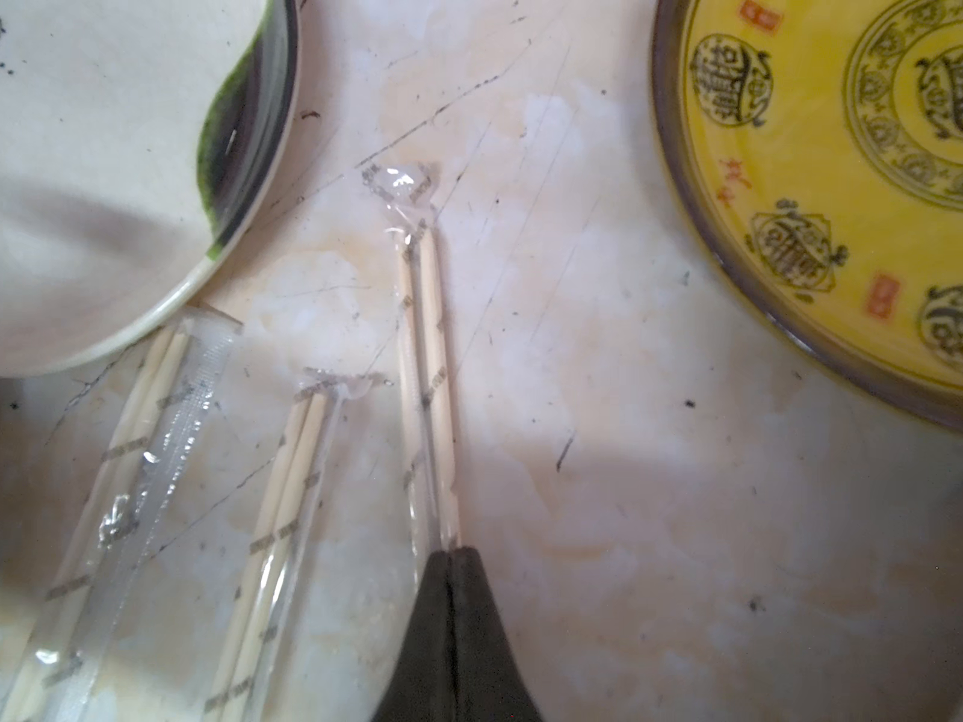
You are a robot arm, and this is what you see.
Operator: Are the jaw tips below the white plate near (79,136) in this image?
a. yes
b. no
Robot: a.
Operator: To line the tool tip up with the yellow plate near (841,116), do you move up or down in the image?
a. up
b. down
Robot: a.
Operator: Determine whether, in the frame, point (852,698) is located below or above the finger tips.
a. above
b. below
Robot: b.
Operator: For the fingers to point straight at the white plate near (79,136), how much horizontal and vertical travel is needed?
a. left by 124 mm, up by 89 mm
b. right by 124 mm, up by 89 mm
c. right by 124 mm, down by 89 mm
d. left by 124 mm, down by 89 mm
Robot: a.
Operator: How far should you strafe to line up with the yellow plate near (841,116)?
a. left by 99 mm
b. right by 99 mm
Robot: b.
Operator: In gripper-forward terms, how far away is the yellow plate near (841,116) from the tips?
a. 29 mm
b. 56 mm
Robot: b.
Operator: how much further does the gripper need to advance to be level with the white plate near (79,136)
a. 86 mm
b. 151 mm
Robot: a.
